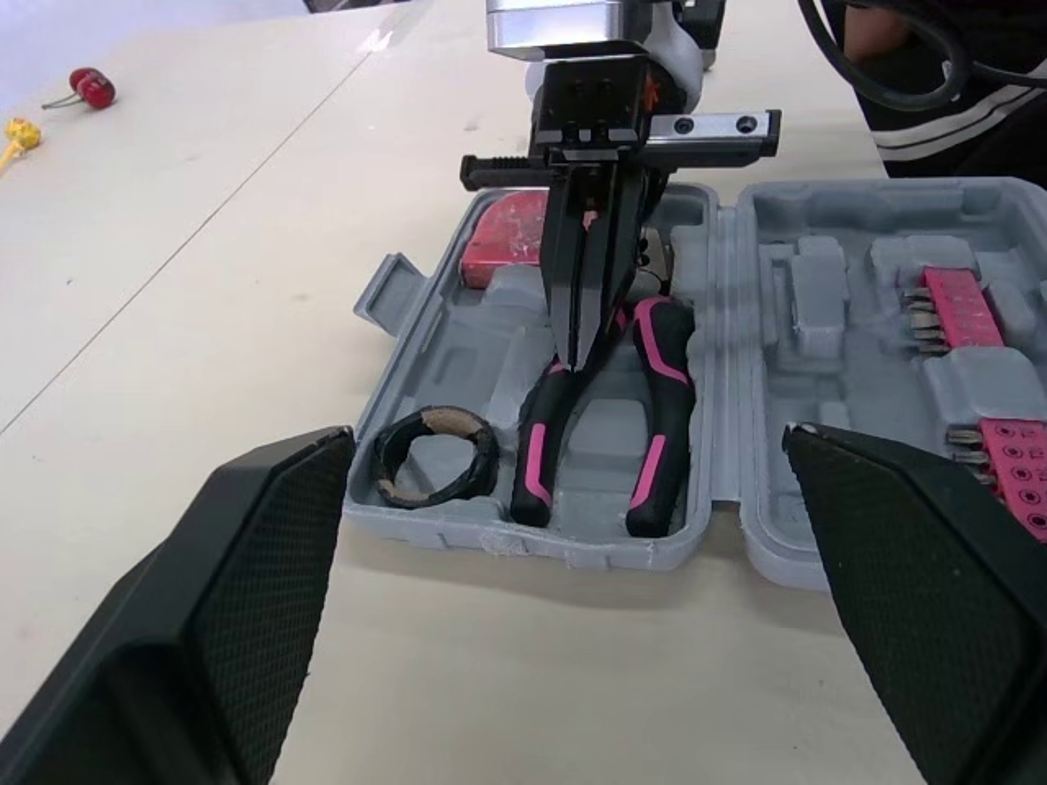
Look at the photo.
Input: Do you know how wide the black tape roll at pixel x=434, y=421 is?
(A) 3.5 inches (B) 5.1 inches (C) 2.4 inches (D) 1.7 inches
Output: D
